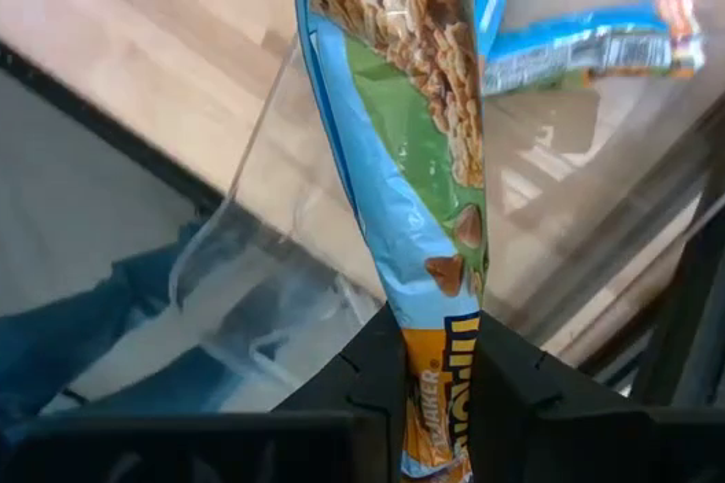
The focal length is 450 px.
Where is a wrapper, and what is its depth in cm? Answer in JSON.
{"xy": [626, 40], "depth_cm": 19.4}
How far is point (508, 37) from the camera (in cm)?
20.6
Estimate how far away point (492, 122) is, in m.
0.247
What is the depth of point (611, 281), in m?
0.253
